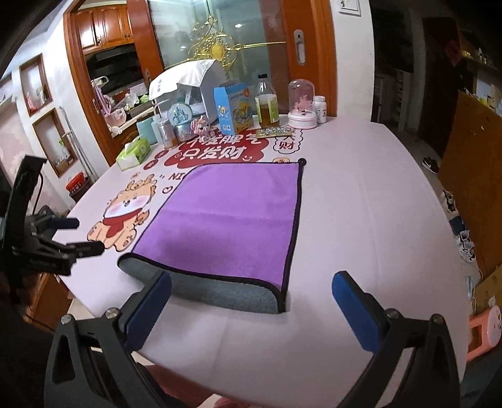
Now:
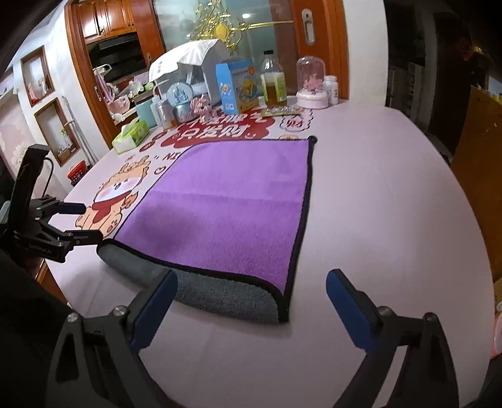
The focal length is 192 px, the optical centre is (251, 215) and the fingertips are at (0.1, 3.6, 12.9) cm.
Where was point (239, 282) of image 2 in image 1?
[247, 284]
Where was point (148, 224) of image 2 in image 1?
[164, 239]
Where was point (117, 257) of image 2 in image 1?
[138, 268]
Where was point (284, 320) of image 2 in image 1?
[282, 311]
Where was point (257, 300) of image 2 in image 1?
[261, 296]
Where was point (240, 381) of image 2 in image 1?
[252, 360]
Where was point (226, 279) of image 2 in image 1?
[237, 282]
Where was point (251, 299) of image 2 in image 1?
[257, 296]
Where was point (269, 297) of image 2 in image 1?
[270, 294]
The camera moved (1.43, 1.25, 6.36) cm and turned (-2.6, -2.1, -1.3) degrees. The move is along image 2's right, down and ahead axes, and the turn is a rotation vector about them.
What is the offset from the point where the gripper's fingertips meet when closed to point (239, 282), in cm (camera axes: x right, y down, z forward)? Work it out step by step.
In image 1: (247, 284)
Lens distortion: small
Corrected for the turn = (247, 284) rotated by (2.6, 2.1, 1.3) degrees = (253, 274)
Disparity in x = 253 - 239 = 14 px
Pixels from centre = 253 - 251 = 2 px
Depth = (focal length * move right - pixels from centre * move ahead) / disparity = (192 * 1.43 - 2 * 6.36) / 14 = (274.56 - 12.72) / 14 = 261.84 / 14 = 18.7 cm
Right of the camera ~ -1.3 cm
Down from the camera ~ 6.8 cm
Offset = (right, down, depth) - fingertips = (-1.3, 6.8, 18.7) - (0.1, 3.6, 12.9) = (-1.4, 3.2, 5.8) cm
Would closing now pinch that exact spot? no
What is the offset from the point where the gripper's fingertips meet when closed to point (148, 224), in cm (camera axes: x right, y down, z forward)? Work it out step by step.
In image 1: (164, 239)
Lens distortion: too large to triangulate
Depth by eye ~ 27.6 cm
Right of the camera ~ -16.5 cm
Down from the camera ~ 1.4 cm
Offset = (right, down, depth) - fingertips = (-16.5, 1.4, 27.6) - (0.1, 3.6, 12.9) = (-16.6, -2.2, 14.7) cm
Would closing now pinch that exact spot? no
